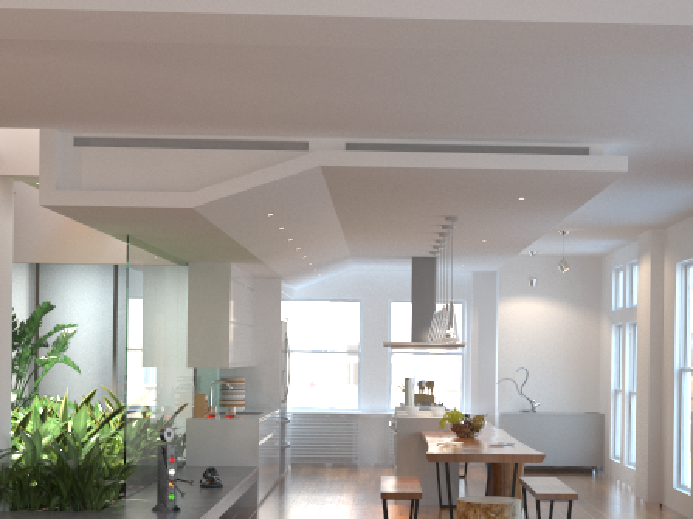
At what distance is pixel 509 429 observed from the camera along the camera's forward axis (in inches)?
663

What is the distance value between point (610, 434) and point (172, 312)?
6562 millimetres

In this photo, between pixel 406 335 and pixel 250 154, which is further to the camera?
pixel 406 335

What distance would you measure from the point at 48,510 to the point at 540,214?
4.24 meters

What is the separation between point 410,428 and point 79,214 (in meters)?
5.24

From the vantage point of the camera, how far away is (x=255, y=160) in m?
8.24

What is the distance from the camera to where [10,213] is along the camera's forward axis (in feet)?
30.8

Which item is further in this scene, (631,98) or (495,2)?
(631,98)

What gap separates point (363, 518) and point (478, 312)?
6.35m

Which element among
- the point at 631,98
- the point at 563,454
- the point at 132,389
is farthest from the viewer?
the point at 563,454

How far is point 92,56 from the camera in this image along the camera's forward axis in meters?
6.14

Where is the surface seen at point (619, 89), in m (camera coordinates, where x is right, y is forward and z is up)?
(1.30, 6.53, 0.81)

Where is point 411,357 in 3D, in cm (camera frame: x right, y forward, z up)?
(86, 1800, -128)

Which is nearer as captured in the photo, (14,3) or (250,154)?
(14,3)

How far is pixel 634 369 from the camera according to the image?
15373 millimetres

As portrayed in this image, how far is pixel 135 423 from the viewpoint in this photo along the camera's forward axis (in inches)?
406

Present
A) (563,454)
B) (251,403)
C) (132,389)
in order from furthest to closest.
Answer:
(563,454) > (251,403) > (132,389)

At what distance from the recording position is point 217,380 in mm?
14089

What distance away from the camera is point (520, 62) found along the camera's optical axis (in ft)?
19.7

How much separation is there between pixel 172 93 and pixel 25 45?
111 cm

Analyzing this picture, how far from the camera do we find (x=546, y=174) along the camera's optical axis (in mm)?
8241

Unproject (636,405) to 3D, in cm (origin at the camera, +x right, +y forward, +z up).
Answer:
(300, 1402, -151)

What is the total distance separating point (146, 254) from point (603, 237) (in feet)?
18.7
